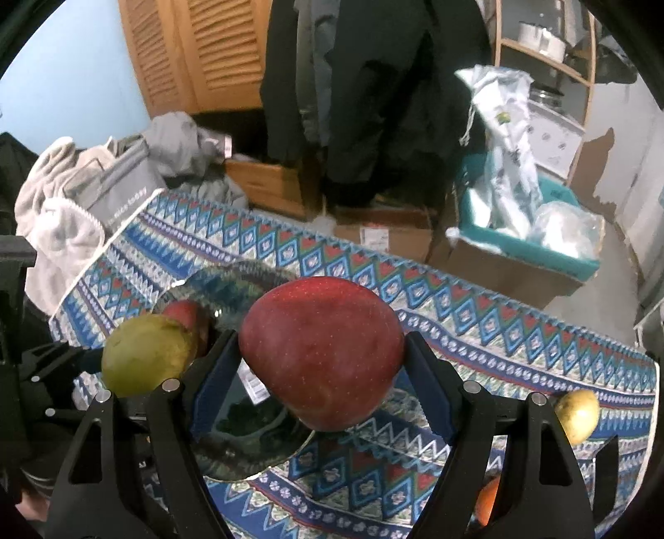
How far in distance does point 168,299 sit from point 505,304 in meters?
0.408

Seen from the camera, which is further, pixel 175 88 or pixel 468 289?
pixel 175 88

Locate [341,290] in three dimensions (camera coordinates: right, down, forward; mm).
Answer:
(8, 9, 104)

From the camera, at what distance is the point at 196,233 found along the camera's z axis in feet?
1.283

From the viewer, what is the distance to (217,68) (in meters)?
0.538

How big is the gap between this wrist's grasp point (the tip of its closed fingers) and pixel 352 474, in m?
0.145

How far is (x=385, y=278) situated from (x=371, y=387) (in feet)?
0.712

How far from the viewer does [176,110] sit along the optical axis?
72.4 centimetres

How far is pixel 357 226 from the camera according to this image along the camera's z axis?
68.0 centimetres

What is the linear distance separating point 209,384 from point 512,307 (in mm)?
317

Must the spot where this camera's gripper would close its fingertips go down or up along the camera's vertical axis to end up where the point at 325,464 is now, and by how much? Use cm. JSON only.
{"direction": "down", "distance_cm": 12.8}

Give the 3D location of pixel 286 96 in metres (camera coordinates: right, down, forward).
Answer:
(-0.077, -0.379, 0.472)

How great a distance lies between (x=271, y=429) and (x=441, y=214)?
1.967ft

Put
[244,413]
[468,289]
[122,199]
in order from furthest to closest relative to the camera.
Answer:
[122,199] > [468,289] > [244,413]

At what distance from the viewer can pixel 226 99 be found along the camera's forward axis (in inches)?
24.42

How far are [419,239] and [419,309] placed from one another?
43.8cm

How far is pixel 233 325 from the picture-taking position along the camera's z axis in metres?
0.293

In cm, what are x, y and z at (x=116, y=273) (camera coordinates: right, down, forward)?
(-36.9, 1.0, 35.4)

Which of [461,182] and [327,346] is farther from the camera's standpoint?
[461,182]

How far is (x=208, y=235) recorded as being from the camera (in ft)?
1.251

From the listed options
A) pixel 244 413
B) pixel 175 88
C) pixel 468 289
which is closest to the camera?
pixel 244 413

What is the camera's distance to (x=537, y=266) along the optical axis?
14.08 inches

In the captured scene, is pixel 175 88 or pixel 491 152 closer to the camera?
pixel 491 152

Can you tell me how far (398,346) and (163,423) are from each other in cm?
9.2

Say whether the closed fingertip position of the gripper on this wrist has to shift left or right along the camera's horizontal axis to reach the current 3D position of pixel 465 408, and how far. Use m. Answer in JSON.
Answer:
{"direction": "right", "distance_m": 0.044}

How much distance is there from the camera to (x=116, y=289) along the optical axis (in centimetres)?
34.0

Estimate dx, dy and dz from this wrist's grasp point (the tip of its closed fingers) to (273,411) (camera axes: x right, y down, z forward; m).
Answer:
(-0.048, 0.105, 0.092)
